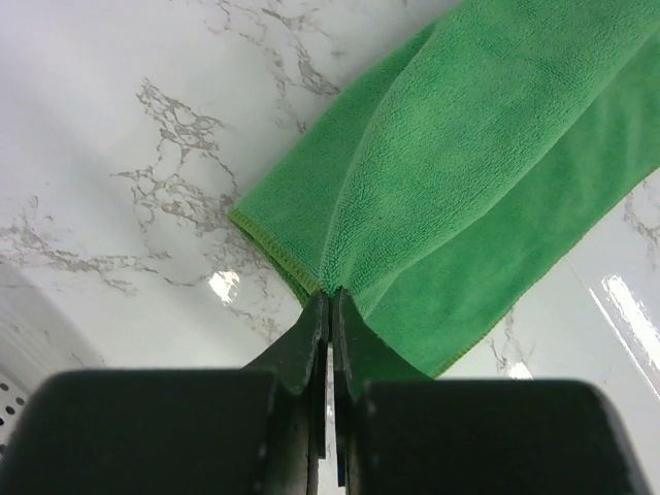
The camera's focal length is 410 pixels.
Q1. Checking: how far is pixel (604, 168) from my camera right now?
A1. 268 millimeters.

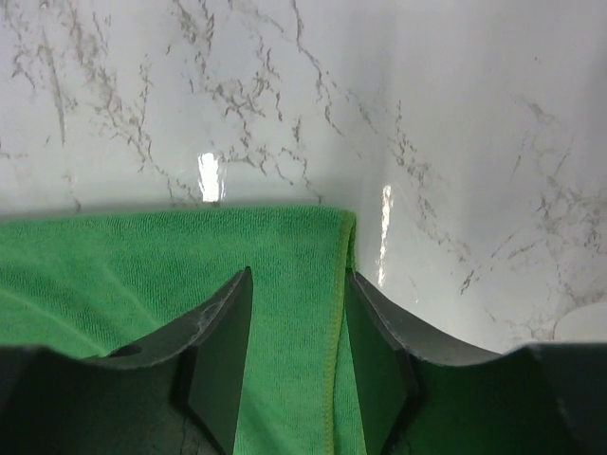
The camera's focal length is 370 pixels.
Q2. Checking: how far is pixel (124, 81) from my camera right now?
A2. 172 millimeters.

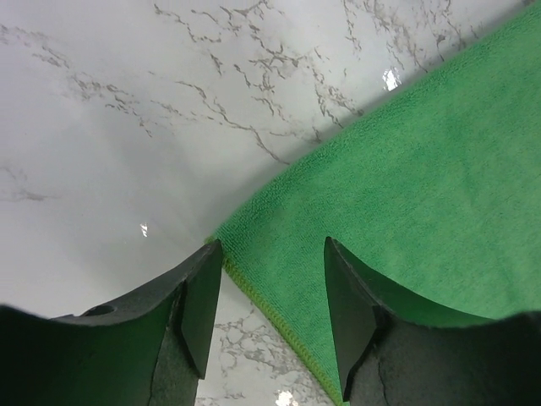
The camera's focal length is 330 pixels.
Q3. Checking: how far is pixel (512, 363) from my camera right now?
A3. 36 millimeters.

